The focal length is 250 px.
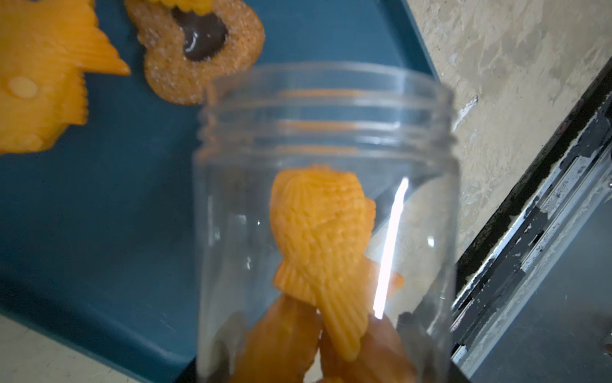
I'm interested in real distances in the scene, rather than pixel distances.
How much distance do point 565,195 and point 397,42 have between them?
0.764ft

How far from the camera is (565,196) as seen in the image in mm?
224

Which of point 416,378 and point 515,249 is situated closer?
point 416,378

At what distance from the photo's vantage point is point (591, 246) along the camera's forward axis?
0.255 meters

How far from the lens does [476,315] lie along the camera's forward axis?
227 mm

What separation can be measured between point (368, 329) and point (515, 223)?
231 millimetres

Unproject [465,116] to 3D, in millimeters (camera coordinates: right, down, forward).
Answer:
(114, -50, 169)

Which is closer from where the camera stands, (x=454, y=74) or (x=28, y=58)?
(x=28, y=58)

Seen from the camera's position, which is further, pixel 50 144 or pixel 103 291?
pixel 103 291

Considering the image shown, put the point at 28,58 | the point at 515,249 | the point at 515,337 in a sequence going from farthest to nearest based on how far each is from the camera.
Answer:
the point at 515,337, the point at 515,249, the point at 28,58

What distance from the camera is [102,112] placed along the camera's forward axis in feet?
0.360

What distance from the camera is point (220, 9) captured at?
10.2 cm

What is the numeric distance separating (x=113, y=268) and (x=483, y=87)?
245mm

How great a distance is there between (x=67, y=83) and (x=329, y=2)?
0.115m

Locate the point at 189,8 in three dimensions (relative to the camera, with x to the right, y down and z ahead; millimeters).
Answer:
(-41, -60, 89)

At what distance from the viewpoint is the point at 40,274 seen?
4.64 inches

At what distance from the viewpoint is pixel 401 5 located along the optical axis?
0.123m

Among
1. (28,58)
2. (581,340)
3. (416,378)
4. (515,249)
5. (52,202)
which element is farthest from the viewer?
(581,340)

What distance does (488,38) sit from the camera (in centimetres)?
15.8

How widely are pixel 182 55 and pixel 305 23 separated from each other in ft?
0.195

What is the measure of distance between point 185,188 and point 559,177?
0.310 m

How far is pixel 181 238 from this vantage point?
13.1cm

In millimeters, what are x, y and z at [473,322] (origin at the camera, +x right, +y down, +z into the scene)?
(162, 118, 229)
